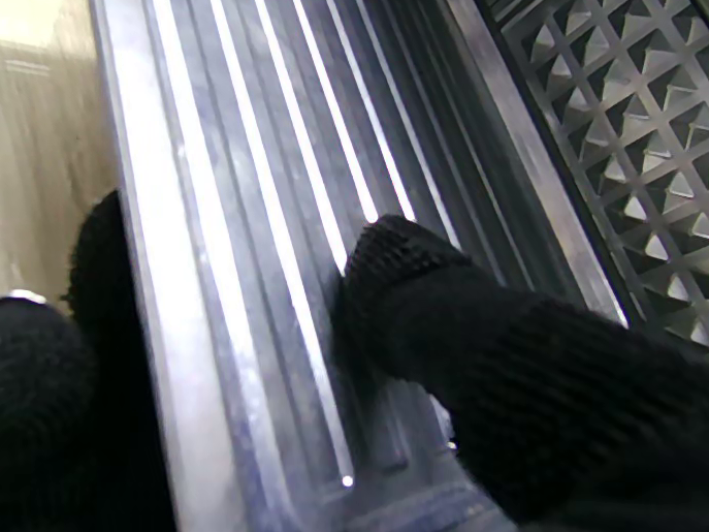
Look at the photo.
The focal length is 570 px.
Query: Compute the depth of the spot at 488,355 in camera coordinates. Use m.
Result: 0.077 m
Query: Tell me the distance between the spot at 301,19 and the spot at 416,364. Use m.
Result: 0.103 m
Query: how far the spot at 303,34 from the spot at 504,471
Use m.
Result: 0.119 m
Query: Please report the distance between the lens and the spot at 401,440. Use m.
Result: 0.114 m
